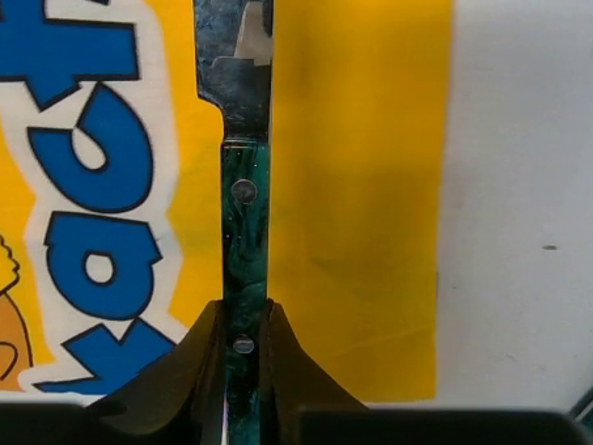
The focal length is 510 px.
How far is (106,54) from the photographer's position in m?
0.166

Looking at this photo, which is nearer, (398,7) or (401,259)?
(398,7)

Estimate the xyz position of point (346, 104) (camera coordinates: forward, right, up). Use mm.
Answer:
(167, 16, 37)

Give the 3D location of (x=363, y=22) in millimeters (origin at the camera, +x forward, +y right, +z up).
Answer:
(157, 20, 59)

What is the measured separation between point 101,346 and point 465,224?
15.5cm

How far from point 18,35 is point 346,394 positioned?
6.20 inches

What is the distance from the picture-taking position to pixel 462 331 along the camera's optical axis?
0.644ft

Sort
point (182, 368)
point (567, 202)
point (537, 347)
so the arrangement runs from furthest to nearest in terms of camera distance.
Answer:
point (537, 347) > point (567, 202) > point (182, 368)

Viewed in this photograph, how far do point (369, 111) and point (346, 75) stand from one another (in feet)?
0.045

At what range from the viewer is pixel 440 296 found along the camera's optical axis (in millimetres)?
192

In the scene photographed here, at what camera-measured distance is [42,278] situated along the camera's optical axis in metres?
0.203

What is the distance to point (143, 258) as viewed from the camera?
0.637 ft

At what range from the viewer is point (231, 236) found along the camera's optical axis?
13.2 cm

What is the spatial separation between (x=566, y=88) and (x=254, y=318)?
0.381 feet

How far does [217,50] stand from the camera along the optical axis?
11.6 cm

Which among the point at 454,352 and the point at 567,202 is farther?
the point at 454,352

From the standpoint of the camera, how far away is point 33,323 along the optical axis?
0.697 feet

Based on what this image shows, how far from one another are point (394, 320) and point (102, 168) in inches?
4.77

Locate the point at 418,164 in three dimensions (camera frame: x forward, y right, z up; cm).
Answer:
(17.2, 4.0, 1.9)

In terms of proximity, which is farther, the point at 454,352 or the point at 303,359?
the point at 454,352

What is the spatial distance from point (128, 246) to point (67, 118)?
51mm

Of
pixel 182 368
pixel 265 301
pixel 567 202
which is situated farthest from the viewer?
pixel 567 202

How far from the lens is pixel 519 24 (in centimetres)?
15.5
